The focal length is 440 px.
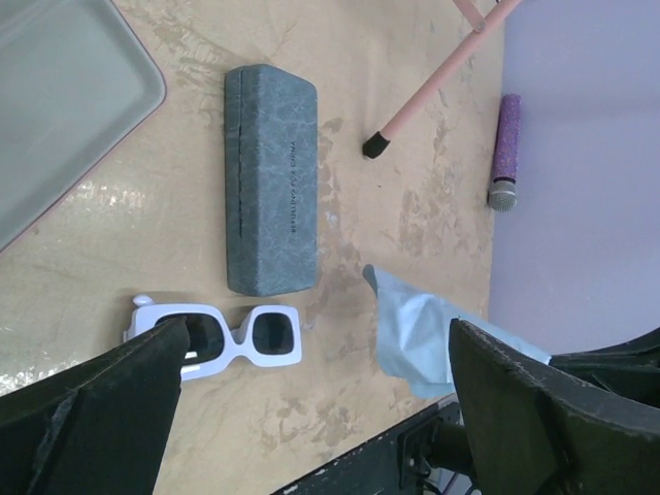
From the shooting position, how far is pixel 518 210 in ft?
2.803

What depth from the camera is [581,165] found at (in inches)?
31.45

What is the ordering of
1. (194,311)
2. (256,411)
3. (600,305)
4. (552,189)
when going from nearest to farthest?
(194,311) < (256,411) < (600,305) < (552,189)

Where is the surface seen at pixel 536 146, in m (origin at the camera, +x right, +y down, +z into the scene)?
(0.400, -0.195, 0.845)

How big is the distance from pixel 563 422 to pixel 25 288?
9.50 inches

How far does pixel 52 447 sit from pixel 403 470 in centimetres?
55.8

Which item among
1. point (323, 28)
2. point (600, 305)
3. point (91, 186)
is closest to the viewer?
point (91, 186)

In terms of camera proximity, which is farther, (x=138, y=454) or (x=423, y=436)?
(x=423, y=436)

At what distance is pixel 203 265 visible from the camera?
30.8 cm

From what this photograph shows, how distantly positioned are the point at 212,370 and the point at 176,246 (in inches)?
3.26

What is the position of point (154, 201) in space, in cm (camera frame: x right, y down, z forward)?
(-10.8, -2.8, 27.5)

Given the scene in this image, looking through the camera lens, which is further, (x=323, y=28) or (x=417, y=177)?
(x=417, y=177)

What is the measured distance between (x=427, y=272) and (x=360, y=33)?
0.317 meters

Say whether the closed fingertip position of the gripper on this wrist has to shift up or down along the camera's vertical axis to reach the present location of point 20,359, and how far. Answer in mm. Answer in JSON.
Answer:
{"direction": "down", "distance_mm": 30}

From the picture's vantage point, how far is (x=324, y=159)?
412 millimetres

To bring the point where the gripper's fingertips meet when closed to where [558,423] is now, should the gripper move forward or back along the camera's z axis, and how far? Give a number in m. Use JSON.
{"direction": "back", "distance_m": 0.074}

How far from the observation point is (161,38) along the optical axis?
0.275 m

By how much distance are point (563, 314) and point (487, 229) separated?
0.206m

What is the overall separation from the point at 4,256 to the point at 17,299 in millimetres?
22

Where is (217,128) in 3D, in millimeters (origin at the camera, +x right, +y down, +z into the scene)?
(-79, -83, 312)

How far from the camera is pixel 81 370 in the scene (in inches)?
3.79

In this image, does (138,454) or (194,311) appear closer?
(138,454)

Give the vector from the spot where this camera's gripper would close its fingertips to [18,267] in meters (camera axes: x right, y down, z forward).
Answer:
(-0.148, -0.016, 0.070)

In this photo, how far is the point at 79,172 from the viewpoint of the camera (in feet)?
0.787

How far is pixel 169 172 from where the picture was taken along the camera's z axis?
0.930ft

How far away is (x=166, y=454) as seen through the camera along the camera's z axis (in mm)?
290

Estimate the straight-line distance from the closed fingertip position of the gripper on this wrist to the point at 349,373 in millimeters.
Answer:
331
